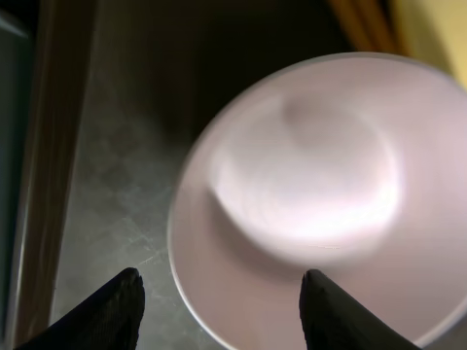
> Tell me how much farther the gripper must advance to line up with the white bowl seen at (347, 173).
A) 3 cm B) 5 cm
B
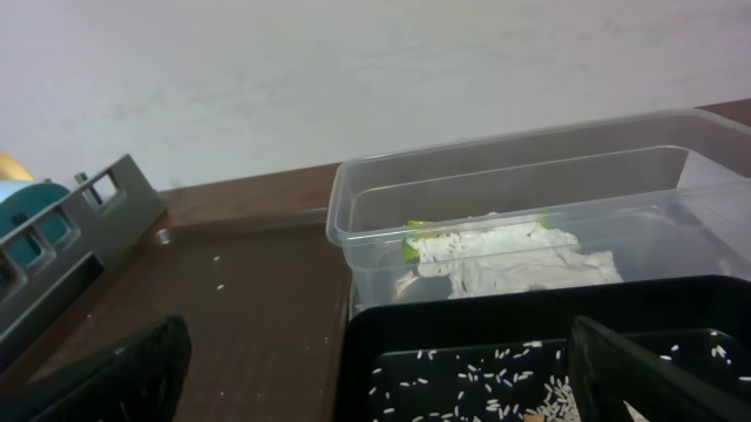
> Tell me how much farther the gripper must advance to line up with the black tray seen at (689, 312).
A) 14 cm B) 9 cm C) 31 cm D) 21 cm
A
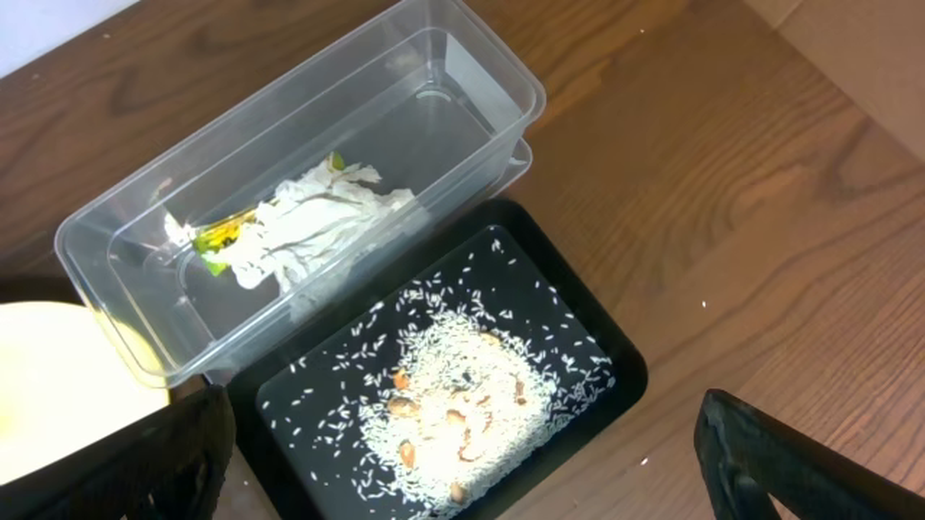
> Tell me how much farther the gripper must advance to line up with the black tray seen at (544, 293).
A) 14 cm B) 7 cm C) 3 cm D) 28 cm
D
